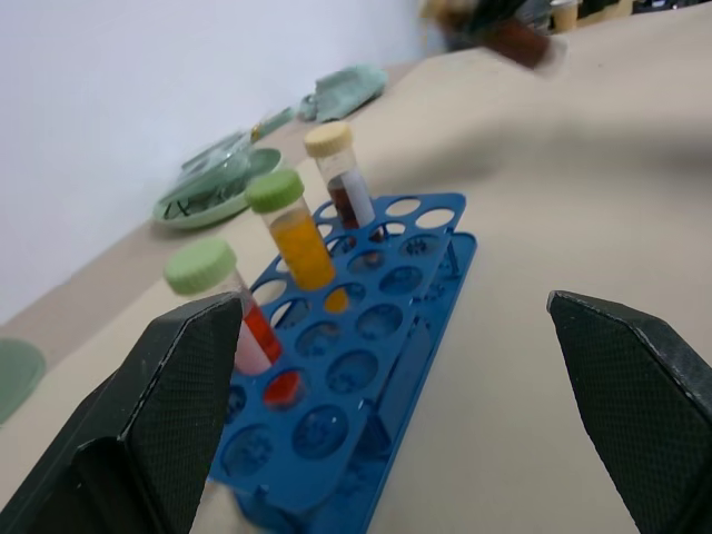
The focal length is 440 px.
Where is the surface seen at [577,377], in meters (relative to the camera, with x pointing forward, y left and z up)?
(0.090, -0.046, -0.023)

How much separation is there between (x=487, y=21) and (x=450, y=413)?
0.962 feet

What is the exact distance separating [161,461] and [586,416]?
0.08m

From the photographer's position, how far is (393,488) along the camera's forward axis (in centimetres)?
20.9

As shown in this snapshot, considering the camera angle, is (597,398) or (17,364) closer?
(597,398)

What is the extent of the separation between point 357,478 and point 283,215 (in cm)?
14.6

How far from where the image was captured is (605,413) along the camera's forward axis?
0.263 feet

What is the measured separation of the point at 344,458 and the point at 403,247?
0.495ft

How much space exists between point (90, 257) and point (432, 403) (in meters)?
0.57

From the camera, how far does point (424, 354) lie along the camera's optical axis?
0.819 ft

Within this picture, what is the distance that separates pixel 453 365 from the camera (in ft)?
0.84

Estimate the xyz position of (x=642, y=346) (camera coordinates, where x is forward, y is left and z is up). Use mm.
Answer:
(69, -45, -12)

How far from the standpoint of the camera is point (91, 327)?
0.46 m

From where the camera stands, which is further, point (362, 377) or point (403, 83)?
point (403, 83)

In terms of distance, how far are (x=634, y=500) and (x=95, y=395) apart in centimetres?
8.7

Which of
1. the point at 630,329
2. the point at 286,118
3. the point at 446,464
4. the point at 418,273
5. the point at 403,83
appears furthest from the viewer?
the point at 403,83

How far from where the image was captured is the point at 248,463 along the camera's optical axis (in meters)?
0.19

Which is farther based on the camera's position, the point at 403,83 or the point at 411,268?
the point at 403,83

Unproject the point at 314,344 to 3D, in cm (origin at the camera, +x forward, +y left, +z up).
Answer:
(24.5, 2.4, -4.2)

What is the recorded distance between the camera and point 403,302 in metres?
0.24

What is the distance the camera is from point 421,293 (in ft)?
0.80

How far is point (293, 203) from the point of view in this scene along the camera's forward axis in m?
0.25

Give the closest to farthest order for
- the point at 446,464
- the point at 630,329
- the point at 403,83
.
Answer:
1. the point at 630,329
2. the point at 446,464
3. the point at 403,83
